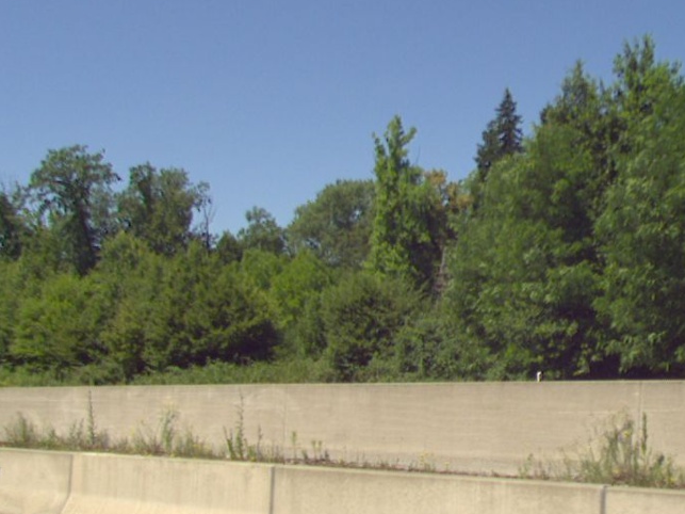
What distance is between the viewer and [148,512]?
35.5 ft

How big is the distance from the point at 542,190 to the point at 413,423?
83.6 ft

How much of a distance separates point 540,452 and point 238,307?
43.6m

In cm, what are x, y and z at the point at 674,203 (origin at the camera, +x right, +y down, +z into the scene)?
(975, -154, 3085)

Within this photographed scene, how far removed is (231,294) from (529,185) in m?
21.8

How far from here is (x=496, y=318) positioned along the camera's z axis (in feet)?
132

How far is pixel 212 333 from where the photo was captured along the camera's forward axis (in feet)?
174

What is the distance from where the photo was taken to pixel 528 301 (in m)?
35.1

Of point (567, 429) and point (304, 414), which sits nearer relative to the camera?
point (567, 429)

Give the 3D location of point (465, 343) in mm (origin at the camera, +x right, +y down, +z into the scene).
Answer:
(4709, 3224, 40211)

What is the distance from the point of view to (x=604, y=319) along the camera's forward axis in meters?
33.7

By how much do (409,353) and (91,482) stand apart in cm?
2986

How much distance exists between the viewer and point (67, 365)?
198 ft

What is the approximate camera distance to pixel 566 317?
121 feet

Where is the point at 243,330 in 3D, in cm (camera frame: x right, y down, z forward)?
(-478, 352, 5271)

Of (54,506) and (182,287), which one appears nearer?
(54,506)

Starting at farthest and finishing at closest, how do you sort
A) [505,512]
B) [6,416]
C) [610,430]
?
[6,416]
[610,430]
[505,512]

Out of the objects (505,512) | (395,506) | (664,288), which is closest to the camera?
(505,512)

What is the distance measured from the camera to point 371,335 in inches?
1707

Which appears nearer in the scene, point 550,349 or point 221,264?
point 550,349

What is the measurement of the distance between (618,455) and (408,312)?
34.1 metres

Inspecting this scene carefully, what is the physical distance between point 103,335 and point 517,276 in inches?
1062

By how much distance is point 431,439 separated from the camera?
441 inches
